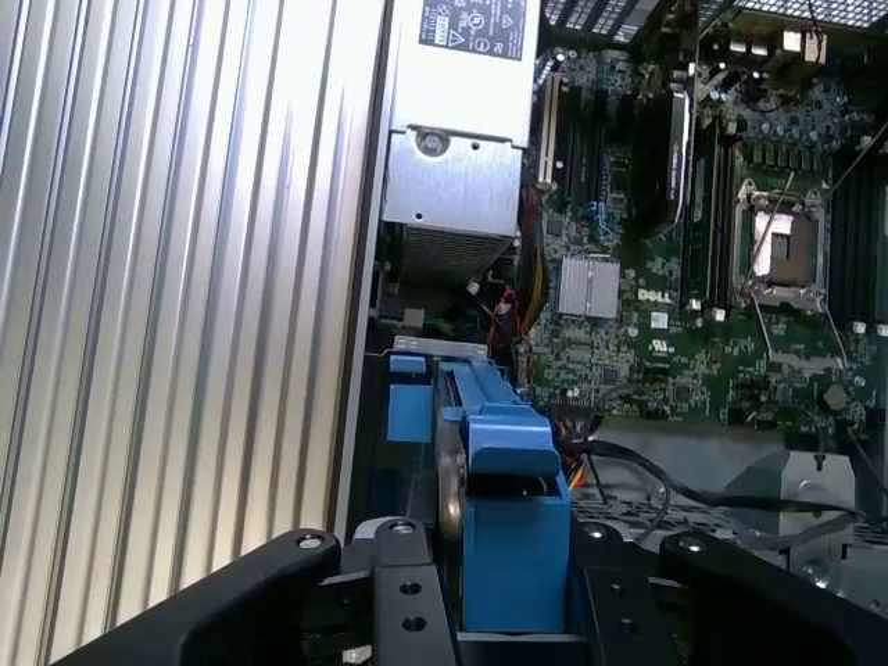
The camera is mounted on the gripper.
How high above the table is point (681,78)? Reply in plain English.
Its height is 8.5cm.

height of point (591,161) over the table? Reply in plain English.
Its height is 2.5cm.

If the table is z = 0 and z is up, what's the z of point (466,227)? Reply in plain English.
It's 16.8cm up.

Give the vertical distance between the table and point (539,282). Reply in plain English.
Its height is 8.9cm.

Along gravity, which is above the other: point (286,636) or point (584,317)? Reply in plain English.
Point (286,636) is higher.

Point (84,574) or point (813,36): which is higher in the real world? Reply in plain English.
Point (813,36) is higher.

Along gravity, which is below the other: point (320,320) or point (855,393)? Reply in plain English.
It's point (320,320).

